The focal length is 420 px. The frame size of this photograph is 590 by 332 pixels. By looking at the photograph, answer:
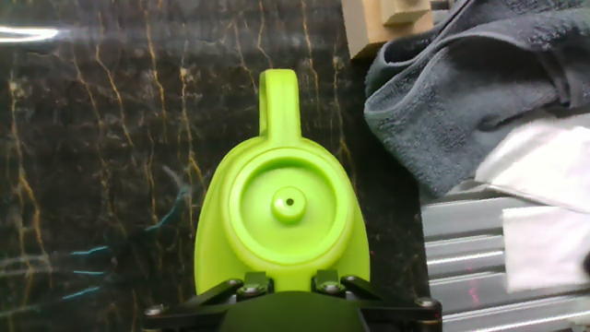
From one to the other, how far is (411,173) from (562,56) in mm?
179

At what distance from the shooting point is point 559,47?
0.385 m

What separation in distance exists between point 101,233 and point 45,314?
84mm

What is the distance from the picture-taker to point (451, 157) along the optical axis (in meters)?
0.407

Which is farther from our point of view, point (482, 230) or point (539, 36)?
point (482, 230)

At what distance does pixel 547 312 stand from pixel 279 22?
0.412 m

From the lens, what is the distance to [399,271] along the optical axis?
42.1 cm

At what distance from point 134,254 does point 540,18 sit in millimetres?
413

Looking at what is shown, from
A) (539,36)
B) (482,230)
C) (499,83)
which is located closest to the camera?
(539,36)

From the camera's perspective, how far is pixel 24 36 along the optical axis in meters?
0.379

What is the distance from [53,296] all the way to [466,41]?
0.427 metres

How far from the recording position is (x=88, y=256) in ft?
1.237

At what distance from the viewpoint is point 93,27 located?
0.389 metres

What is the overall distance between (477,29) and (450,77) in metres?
0.050

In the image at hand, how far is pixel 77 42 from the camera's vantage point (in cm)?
38.6

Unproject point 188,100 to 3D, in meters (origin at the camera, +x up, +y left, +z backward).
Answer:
(0.058, 0.104, -0.397)

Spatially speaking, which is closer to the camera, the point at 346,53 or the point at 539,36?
the point at 539,36

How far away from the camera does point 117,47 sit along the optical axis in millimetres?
391

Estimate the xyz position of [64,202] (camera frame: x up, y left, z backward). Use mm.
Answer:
(-36, 210, -377)

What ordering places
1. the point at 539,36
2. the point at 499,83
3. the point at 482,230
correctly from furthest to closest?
the point at 482,230
the point at 499,83
the point at 539,36

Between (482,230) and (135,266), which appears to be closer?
(135,266)

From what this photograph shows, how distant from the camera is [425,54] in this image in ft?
1.186

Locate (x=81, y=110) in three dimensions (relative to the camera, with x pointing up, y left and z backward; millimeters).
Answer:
(48, 198, -383)
